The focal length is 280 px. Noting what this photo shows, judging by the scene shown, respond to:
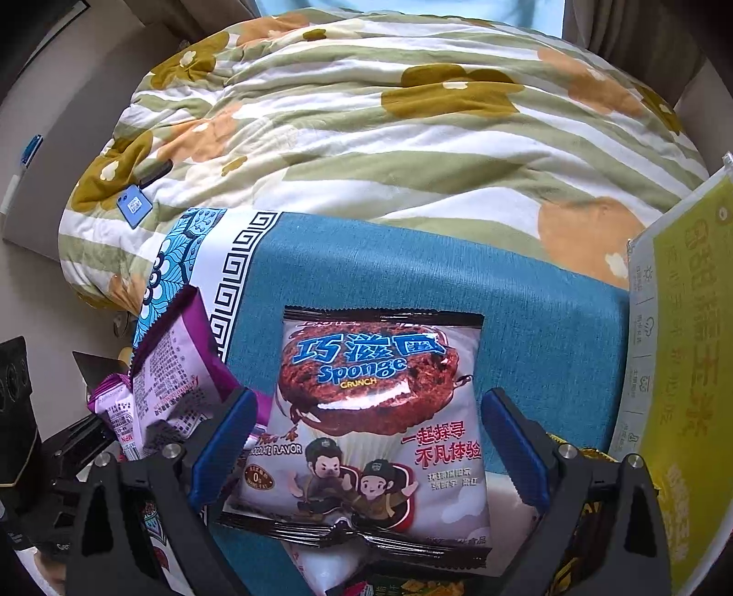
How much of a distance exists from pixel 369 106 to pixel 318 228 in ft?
1.298

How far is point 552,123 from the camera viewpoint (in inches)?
12.41

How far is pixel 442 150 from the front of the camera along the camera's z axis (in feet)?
1.138

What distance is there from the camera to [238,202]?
42.0 centimetres

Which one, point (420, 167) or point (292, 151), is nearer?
point (420, 167)

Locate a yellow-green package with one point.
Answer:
(677,366)

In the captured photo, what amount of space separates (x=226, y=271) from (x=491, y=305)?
180mm

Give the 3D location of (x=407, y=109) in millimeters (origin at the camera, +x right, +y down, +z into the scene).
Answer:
(70, -344, 381)

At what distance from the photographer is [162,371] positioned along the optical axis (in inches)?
3.80

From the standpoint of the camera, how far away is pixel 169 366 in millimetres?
96

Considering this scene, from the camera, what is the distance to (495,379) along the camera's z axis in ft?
0.463

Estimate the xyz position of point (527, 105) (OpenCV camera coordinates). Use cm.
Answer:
(28.2, -36.3, 32.8)

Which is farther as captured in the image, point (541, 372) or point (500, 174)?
point (500, 174)

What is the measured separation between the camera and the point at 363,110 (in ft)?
1.341

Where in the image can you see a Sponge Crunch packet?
[376,421]

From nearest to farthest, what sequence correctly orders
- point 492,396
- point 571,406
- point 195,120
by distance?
point 492,396 → point 571,406 → point 195,120

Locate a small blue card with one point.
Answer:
(134, 205)

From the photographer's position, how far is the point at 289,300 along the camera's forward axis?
17.4 cm

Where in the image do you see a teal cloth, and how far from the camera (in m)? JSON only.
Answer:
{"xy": [549, 330], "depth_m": 0.138}

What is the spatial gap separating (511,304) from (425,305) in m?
0.050

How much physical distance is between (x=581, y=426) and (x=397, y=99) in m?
0.534

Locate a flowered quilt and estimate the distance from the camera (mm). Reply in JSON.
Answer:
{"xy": [412, 151], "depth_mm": 360}
